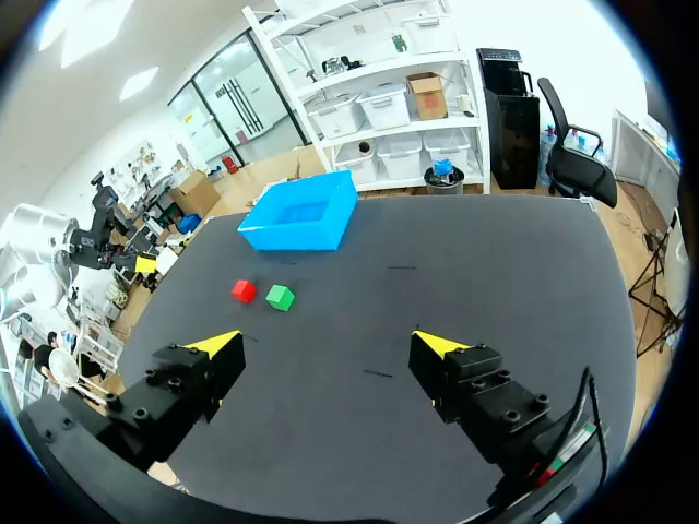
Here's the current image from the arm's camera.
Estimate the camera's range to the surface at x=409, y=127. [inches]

The camera is 45.5 inches from the surface at x=409, y=127.

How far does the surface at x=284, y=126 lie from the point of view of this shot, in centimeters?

I'd say 330.0 centimeters.

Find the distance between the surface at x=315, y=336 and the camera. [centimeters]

It's about 31.5 centimeters away.

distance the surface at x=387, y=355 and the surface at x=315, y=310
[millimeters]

Roughly 135 millimeters in a straight line.

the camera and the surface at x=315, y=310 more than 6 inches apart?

Yes.

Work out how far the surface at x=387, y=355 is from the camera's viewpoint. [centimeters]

25.9 centimeters from the camera.

